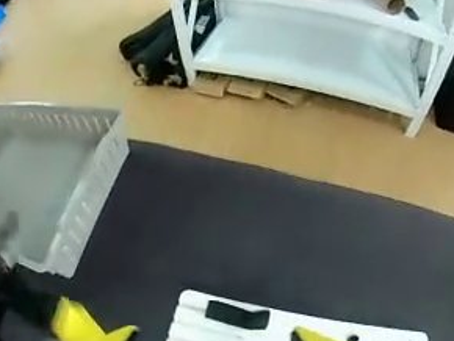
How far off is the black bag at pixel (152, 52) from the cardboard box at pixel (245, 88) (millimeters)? Approx. 509 mm
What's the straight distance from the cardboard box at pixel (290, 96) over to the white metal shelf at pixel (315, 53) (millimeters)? Approx. 270 mm
